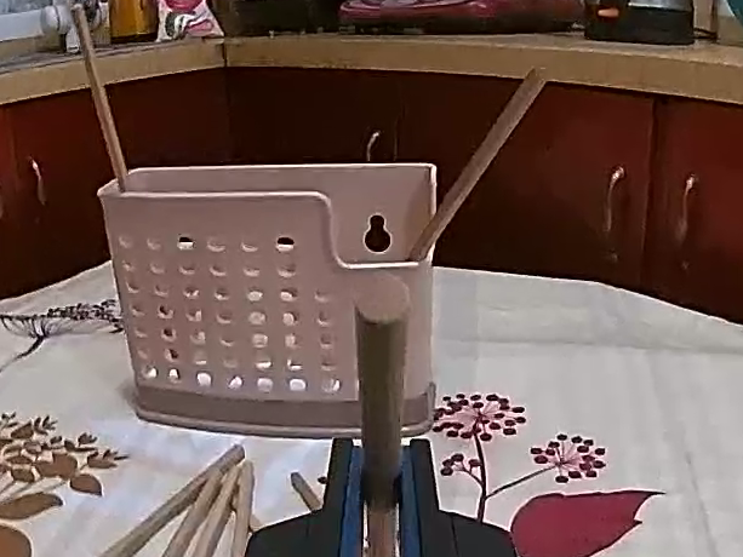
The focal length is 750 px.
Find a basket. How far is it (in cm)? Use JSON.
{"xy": [235, 265], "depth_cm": 39.4}
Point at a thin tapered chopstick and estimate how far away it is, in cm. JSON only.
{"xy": [182, 500], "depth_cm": 36.3}
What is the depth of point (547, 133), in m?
0.80
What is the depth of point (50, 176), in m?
0.97
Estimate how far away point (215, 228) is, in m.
0.39
